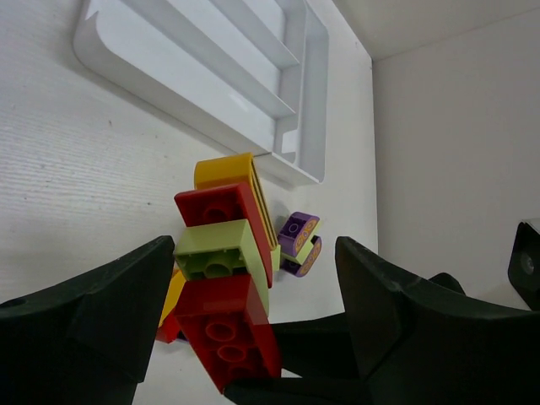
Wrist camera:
1. my fingertips and the red lego seen at (x=220, y=314), less than 2 cm apart?
1. No
2. Yes
1. No
